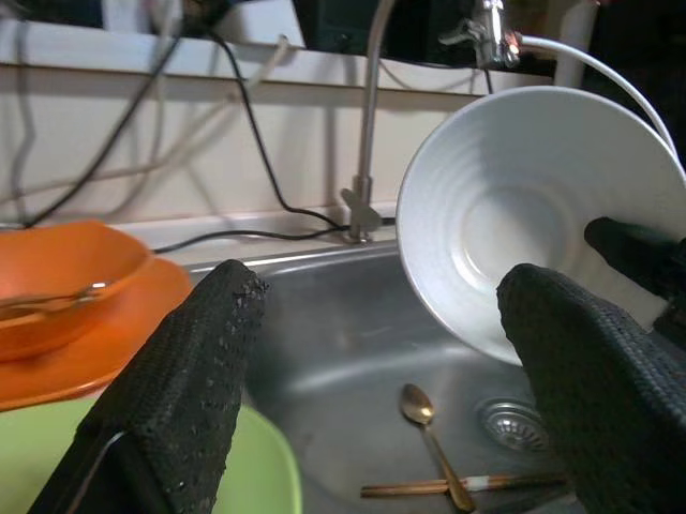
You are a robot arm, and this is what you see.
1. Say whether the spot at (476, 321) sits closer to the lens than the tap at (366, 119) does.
yes
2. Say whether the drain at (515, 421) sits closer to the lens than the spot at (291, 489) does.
no
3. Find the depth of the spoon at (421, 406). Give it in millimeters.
Looks like 538 mm.
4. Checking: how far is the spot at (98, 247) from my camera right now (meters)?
0.385 m, roughly.
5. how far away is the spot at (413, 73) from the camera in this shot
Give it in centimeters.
Depth: 56.3 cm.
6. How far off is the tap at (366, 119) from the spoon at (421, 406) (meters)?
Close to 0.364 m.
